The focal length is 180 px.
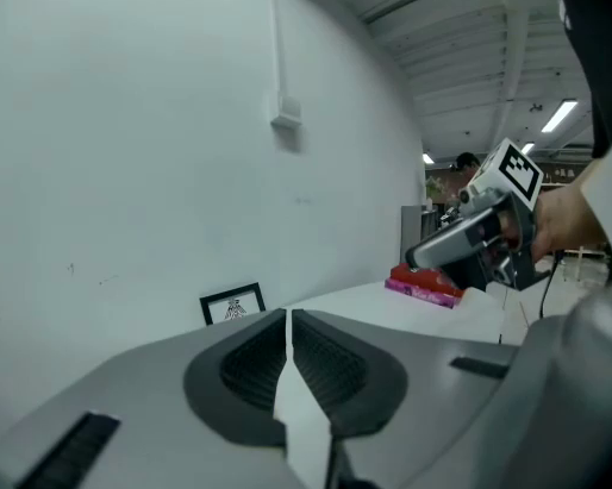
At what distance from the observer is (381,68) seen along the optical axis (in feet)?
3.120

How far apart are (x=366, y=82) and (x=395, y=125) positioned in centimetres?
43.8

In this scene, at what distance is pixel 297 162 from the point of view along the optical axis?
0.510 m

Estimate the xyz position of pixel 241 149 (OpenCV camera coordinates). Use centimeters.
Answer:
(-15.6, -23.3, 38.2)

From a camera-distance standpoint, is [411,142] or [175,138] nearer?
[175,138]

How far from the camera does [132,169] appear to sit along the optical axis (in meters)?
0.231

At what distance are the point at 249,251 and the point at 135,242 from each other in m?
0.260

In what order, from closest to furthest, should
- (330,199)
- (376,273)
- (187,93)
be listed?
(187,93), (330,199), (376,273)

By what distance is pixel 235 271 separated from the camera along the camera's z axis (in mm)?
420

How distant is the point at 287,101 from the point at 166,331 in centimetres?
65.1

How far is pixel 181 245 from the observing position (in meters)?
0.324

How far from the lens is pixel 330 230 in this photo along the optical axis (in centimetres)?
65.6

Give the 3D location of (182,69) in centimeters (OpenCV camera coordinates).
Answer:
(-27.1, -39.7, 23.6)

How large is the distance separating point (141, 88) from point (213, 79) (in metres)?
0.175

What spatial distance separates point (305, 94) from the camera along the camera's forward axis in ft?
1.619

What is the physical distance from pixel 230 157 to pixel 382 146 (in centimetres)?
91.9

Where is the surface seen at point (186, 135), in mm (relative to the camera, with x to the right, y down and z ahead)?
(-251, -231, 288)

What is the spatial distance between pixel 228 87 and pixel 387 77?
1425 millimetres

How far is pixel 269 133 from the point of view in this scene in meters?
0.429

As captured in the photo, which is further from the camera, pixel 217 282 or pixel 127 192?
pixel 217 282

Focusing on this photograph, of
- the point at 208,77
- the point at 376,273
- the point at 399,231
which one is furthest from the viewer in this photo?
the point at 399,231

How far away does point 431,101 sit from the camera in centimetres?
196.8

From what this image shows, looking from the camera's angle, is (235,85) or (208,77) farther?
(235,85)
